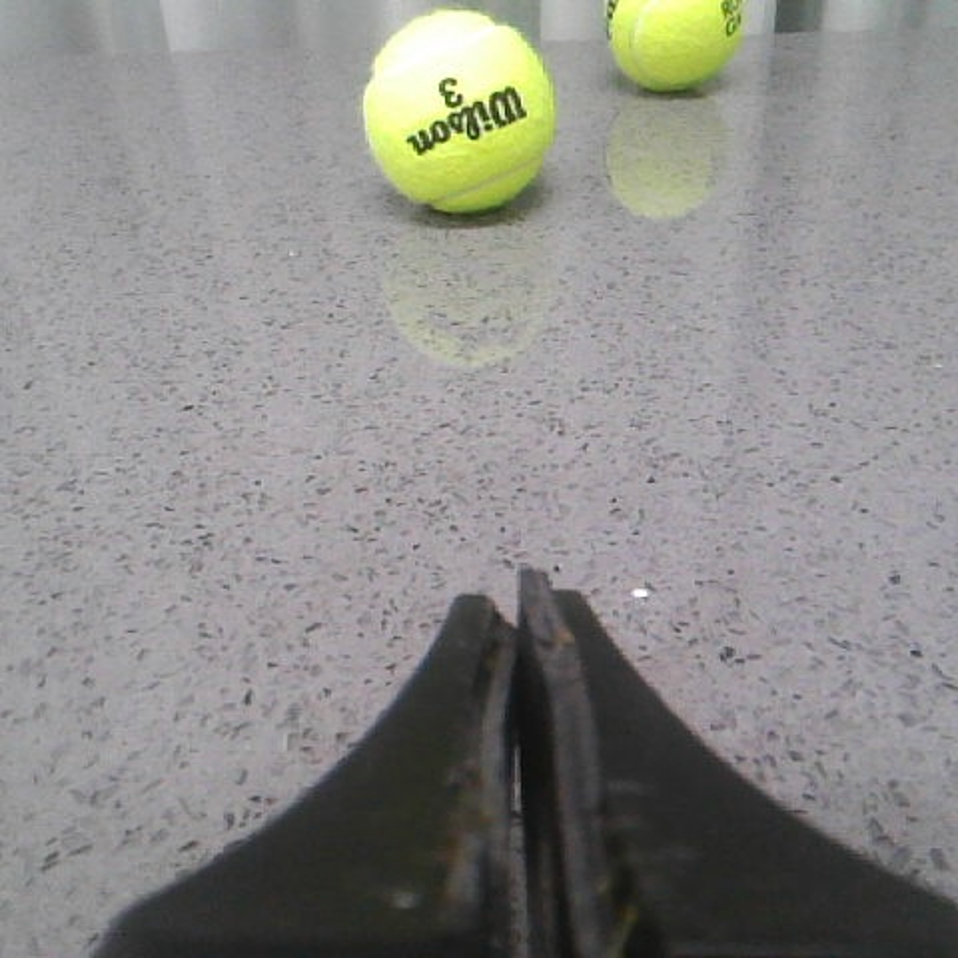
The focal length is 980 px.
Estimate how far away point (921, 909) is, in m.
0.059
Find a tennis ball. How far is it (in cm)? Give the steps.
Position in the image: (460, 98)
Opposite edges: (364, 111), (553, 111)
Span in pixels = 553 - 364 = 189 px
True span ≈ 6.6 cm
Distance = focal length × true span / span in pixels = 980 × 6.6 / 189 = 34.2 cm
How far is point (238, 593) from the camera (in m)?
0.198
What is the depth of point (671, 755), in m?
0.078
